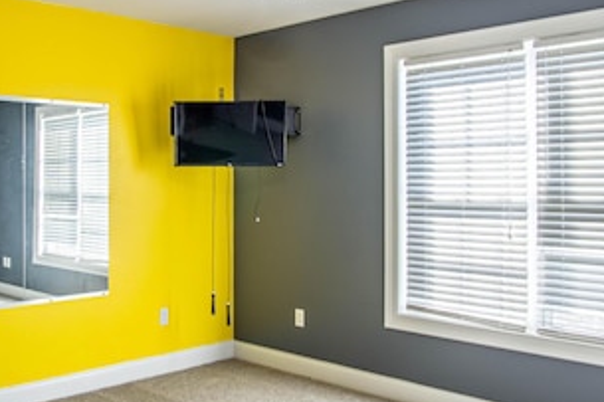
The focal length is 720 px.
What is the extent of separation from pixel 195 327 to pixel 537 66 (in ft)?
9.72

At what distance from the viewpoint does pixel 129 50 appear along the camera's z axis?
4908 mm

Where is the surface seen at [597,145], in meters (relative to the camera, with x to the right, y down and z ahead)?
(1.49, -0.29, 3.95)

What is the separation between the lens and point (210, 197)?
18.2 ft

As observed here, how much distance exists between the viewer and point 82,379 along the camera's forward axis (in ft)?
15.0

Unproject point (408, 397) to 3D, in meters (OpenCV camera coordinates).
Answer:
(0.65, 1.22, 4.65)

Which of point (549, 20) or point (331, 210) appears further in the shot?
point (331, 210)

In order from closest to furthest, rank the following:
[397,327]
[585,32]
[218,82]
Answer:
1. [585,32]
2. [397,327]
3. [218,82]

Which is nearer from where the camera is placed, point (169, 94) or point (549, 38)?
point (549, 38)

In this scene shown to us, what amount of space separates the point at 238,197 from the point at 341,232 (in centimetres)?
105

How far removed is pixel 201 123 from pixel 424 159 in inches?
60.0

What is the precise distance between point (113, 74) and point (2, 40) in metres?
0.84

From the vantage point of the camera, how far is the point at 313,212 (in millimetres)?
5151

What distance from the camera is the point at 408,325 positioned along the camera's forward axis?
4658 mm

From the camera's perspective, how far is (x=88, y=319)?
4.66 meters

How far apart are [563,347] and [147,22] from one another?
3.34m

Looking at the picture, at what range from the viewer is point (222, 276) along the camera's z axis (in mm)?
5623

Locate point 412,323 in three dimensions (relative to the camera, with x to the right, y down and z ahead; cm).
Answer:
(67, 76, 464)

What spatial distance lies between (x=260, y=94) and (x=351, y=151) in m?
0.98

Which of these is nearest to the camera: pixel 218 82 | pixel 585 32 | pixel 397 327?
pixel 585 32

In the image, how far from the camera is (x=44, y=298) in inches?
173

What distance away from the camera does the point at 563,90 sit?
406cm

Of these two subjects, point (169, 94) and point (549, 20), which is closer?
point (549, 20)
